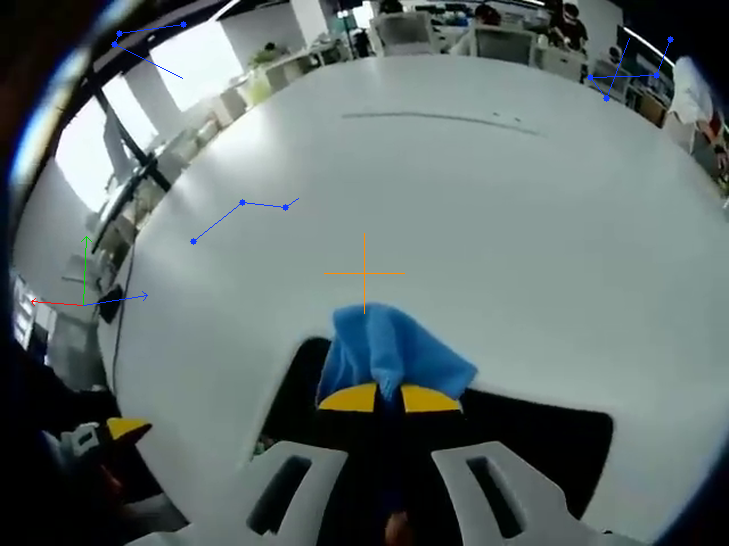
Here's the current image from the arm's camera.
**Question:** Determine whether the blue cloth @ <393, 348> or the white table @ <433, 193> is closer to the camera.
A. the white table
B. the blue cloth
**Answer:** B

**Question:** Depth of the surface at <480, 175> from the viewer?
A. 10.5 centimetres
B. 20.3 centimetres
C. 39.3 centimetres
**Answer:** B

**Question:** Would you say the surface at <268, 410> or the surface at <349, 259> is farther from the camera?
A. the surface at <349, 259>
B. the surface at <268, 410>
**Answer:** A

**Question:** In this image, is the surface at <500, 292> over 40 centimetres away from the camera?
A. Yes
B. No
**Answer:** B

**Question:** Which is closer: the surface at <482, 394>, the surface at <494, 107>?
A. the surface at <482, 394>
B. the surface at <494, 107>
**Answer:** A

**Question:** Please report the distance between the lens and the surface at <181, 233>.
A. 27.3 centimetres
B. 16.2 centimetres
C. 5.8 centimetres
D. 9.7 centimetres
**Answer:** A

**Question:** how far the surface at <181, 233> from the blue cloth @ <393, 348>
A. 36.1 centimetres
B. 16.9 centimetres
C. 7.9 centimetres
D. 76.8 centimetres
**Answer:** A

